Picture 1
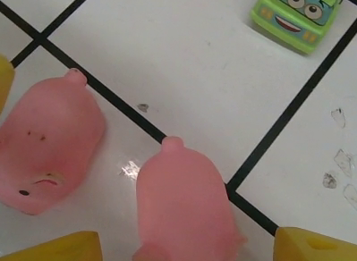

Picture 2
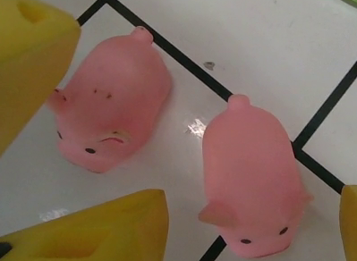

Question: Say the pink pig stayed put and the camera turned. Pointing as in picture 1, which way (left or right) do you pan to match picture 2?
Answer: Left

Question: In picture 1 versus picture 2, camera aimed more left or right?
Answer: Right

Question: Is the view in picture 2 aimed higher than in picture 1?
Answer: No

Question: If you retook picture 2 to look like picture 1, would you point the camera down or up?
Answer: Up

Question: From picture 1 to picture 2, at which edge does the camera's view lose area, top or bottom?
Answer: Top

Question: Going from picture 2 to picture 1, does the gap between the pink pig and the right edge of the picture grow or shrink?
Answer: Grow

